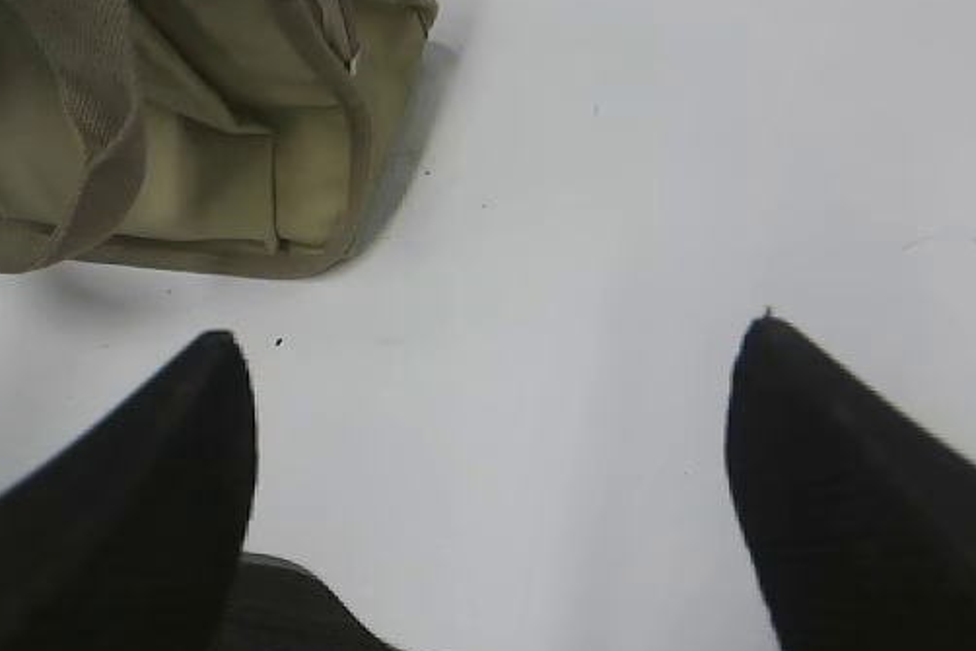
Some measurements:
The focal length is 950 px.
Operator: How far apart sideways are the gripper tips and the bag near <154, 16>, and in what direction? Tell me briefly.
Robot: 10.3 cm left or so.
Operator: What's the depth to the bag near <154, 16>? Tell me briefly.
Robot: About 30.3 cm from the camera.
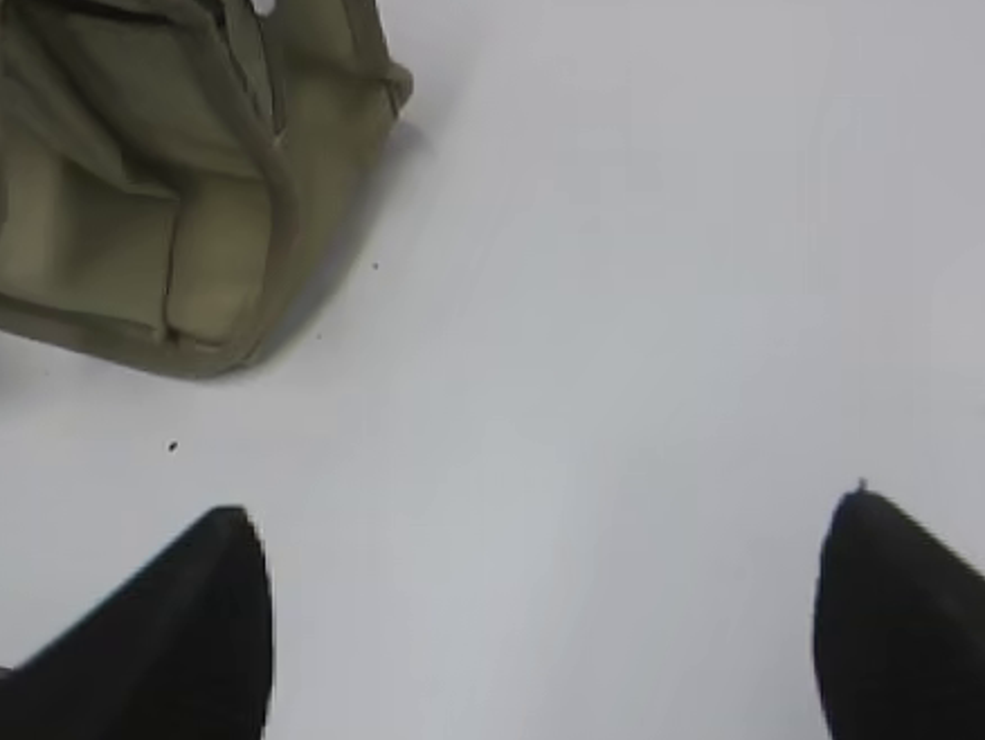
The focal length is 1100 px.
Operator: How far apart sideways are the gripper tips and the bag near <120, 88>, and in what direction? Tell me briefly.
Robot: 11.4 cm left or so.
Operator: What's the depth to the bag near <120, 88>? Tell me briefly.
Robot: About 30.7 cm from the camera.
